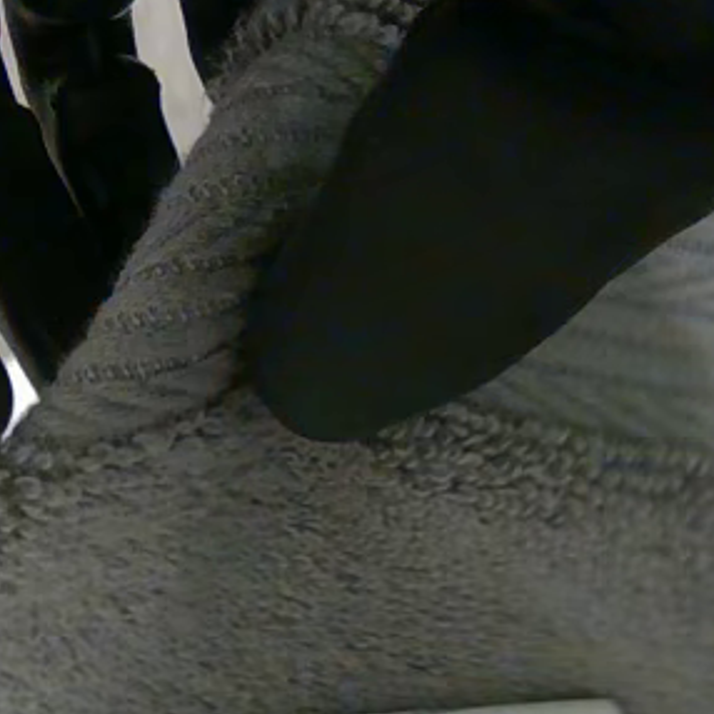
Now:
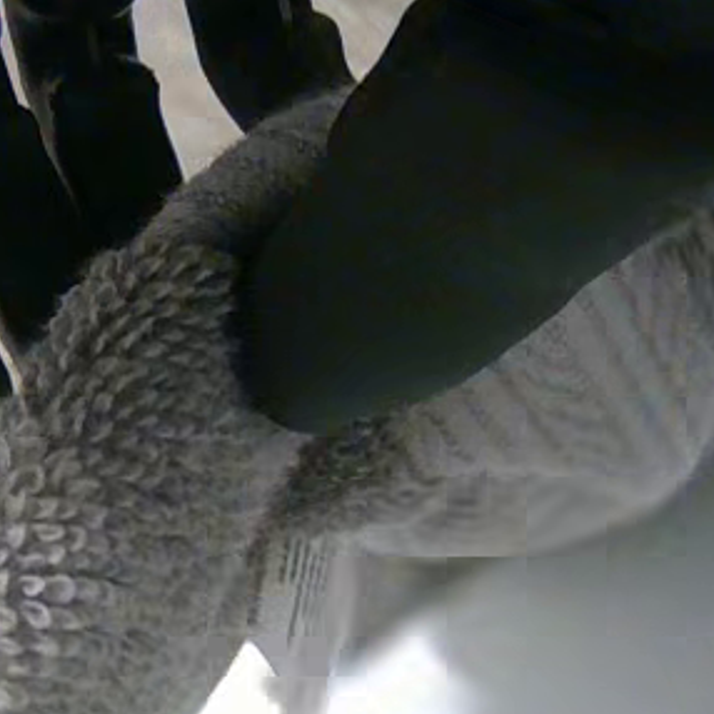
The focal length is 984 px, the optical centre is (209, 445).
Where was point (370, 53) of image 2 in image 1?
hidden
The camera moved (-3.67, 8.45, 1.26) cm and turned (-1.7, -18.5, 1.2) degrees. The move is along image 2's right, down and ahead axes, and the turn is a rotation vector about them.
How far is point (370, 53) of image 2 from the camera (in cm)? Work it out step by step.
In image 1: hidden, so can't triangulate
Depth by eye ≈ 66.6 cm
